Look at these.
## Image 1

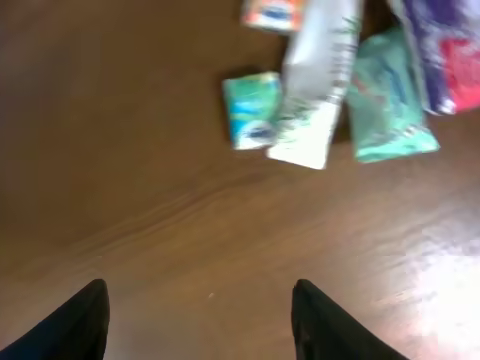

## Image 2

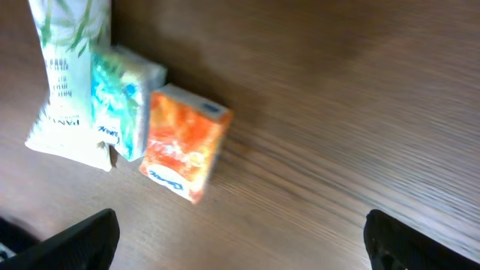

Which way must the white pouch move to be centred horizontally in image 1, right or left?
left
